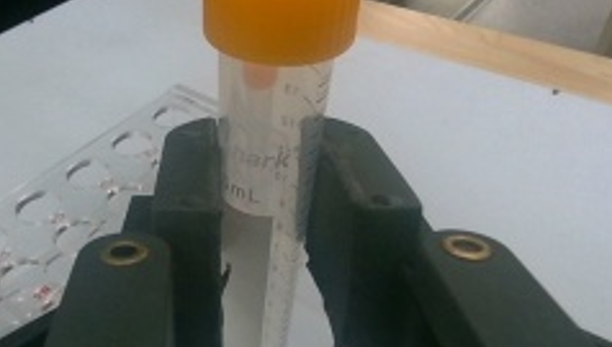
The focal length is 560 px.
camera to point <286, 242> distance pls
(in mm) A rough figure will do. Just the number. -> 91
Please verify whether the lens is less than 100 mm from point <312, 307>. -> No.
What's the distance from my viewpoint to point <1, 268>? (in mm) A rough figure will do. Just the number. -> 179
How far from point <255, 299> is point <407, 19>? (in mm) A rough figure will do. Just the number. -> 451
Looking at this photo, what's the depth of point <407, 19>? (in mm) A rough figure will do. Just the number. -> 509
Between point <518, 78> and point <255, 299>, which is nearer the lens? -> point <255, 299>
Work out how far point <474, 129> is from the camera's viewpoint. (in mm) A rough figure will do. Just the number. -> 357
